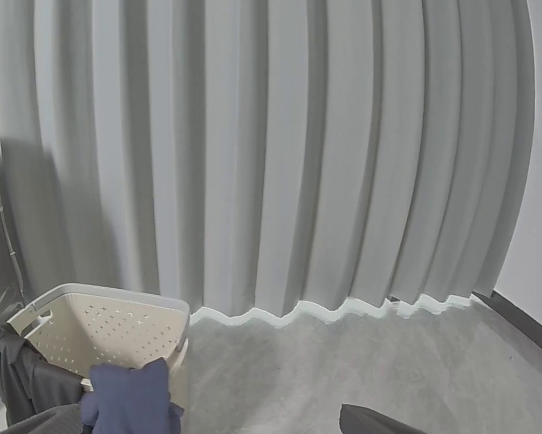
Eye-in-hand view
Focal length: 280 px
Operator: Farther one, the basket at (108, 320) or the surface at (156, 285)?
Robot: the surface at (156, 285)
Operator: For the surface at (232, 15) and the surface at (152, 238), which is farther from the camera?
Robot: the surface at (152, 238)
Operator: What distance is the surface at (267, 351) from the camera at in cm? No need to be exact. Write numbers in words.
Robot: ninety-three centimetres
Operator: In three-dimensional space, how far apart are the basket at (108, 320) and the surface at (267, 351) in cm? No need to be exact. Write numbers in words.
Robot: fifty-seven centimetres
Operator: Checking: how far is the surface at (114, 342) from my camera right now in cm? No need to be exact. Write numbers in words.
Robot: sixty-one centimetres
Operator: The surface at (41, 206): less than 50 centimetres from camera? Write 1 for yes and 0 for no.
Robot: 0
Operator: How much distance separates the camera from the surface at (399, 253) in cm? No need to be exact. Write numbers in words.
Robot: one hundred twenty-two centimetres
